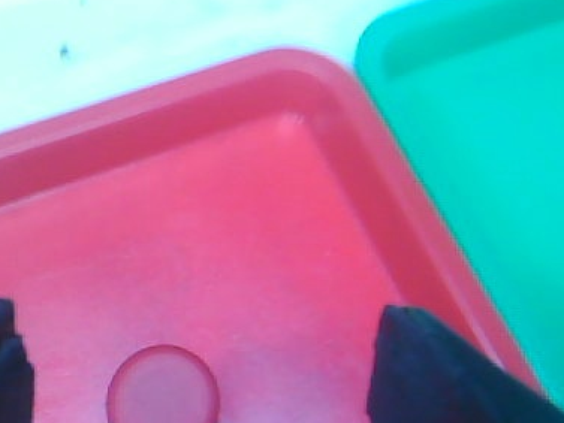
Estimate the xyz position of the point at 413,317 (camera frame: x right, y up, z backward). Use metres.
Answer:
(0.018, -0.015, -0.105)

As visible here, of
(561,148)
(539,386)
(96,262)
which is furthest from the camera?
(561,148)

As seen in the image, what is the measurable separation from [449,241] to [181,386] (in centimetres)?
14.8

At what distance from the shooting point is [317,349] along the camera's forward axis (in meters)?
0.34

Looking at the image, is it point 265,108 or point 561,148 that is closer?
point 265,108

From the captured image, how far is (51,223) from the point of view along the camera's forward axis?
34.4 centimetres

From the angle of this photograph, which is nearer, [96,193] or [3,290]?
[3,290]

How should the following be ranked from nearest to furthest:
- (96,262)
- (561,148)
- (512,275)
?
(96,262) → (512,275) → (561,148)

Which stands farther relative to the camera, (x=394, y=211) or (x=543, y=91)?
(x=543, y=91)

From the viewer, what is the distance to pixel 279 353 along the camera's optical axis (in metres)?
0.33

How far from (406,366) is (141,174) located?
275 mm

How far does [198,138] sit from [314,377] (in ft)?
0.43

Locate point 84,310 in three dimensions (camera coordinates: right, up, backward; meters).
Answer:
(-0.090, -0.045, -0.329)

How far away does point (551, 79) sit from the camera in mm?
425

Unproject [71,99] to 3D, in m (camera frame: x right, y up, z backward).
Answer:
(-0.111, 0.059, -0.378)

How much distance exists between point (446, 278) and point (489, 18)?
164 mm

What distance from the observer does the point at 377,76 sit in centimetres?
37.5

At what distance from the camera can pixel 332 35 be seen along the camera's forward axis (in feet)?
1.38

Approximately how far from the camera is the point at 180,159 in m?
0.37

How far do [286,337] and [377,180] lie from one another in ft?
0.28

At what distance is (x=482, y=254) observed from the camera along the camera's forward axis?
13.41 inches

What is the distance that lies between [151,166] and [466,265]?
0.16m

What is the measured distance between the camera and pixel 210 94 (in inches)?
14.03
